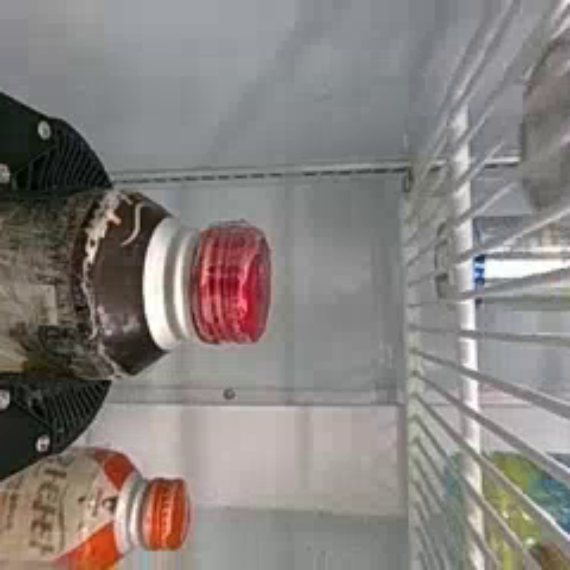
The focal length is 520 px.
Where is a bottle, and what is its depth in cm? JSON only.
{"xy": [67, 283], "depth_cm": 13.4}
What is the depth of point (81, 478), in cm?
27.5
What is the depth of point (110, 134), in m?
0.335
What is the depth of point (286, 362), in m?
0.441
